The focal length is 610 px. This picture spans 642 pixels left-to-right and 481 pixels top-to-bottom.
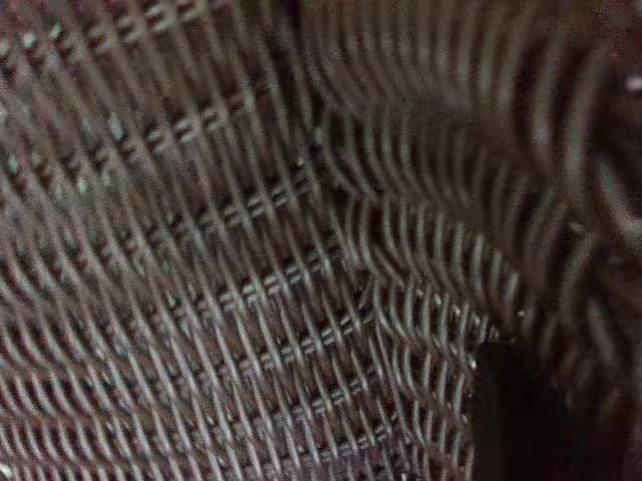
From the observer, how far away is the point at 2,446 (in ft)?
0.66

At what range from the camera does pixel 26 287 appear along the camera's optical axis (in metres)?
0.18

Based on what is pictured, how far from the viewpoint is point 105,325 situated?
18.2 centimetres

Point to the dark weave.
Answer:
[252,252]

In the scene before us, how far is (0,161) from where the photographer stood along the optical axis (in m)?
0.16

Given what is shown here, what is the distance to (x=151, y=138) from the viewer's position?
156mm

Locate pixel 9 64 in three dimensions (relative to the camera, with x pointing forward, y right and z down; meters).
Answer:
(0.147, -0.075, -0.044)

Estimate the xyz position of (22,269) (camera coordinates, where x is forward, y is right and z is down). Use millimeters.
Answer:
(173, -85, 6)

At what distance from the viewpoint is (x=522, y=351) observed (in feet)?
0.42

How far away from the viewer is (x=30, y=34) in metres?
0.14

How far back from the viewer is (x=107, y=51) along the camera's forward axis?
0.478 ft
